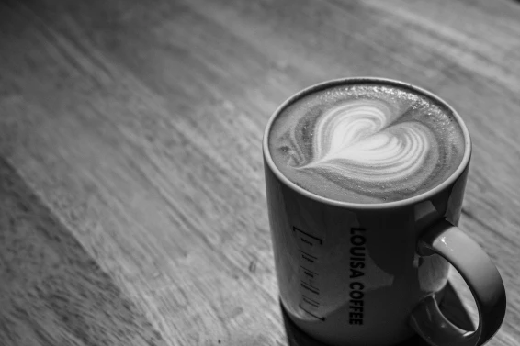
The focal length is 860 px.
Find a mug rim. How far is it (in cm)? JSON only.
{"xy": [356, 205], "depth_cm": 34.7}
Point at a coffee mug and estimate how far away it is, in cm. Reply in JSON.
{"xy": [378, 251], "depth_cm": 36.2}
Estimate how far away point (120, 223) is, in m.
0.483
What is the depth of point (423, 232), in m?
0.361
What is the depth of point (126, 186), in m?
0.508
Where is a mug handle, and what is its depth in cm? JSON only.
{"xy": [476, 283], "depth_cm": 34.5}
